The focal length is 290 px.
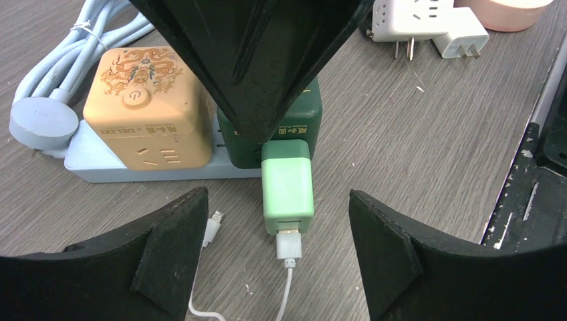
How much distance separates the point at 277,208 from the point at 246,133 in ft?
0.138

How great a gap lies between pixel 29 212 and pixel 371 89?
0.968 feet

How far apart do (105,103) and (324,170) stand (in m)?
0.154

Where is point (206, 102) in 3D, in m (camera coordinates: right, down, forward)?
(-0.046, -0.036, 0.174)

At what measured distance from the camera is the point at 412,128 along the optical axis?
25.4 centimetres

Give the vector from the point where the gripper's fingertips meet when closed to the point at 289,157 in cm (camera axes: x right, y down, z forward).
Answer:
(0.6, -2.0, 0.5)

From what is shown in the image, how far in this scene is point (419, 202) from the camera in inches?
8.67

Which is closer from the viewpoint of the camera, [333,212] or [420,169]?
[333,212]

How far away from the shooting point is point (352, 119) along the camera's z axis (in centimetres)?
25.6

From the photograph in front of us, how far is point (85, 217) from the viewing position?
0.206 m

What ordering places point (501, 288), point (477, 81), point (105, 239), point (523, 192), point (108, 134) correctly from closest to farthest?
1. point (501, 288)
2. point (105, 239)
3. point (108, 134)
4. point (523, 192)
5. point (477, 81)

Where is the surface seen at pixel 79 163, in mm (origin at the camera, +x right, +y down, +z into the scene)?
(-139, 1, 195)

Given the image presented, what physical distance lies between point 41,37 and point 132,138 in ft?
0.791

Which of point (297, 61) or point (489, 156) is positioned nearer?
point (297, 61)

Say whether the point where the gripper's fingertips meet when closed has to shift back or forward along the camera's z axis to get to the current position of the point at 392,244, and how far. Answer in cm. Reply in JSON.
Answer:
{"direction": "back", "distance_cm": 5.6}

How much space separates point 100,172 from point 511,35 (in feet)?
1.404

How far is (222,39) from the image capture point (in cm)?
9.1

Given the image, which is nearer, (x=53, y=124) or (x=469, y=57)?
(x=53, y=124)

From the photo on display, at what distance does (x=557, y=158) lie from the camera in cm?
23.2

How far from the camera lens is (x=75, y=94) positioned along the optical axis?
0.256 metres

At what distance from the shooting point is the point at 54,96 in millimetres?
209

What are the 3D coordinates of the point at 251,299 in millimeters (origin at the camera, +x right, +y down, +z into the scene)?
(-20, 88, 185)

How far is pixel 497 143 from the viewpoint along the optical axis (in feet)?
0.815

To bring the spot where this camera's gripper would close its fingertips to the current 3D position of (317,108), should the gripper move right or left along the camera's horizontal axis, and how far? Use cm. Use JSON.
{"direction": "right", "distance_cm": 2.1}

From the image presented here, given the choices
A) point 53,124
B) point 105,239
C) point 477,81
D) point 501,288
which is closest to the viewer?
point 501,288

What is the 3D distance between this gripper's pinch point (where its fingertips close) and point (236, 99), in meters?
0.059

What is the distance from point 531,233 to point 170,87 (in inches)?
10.52
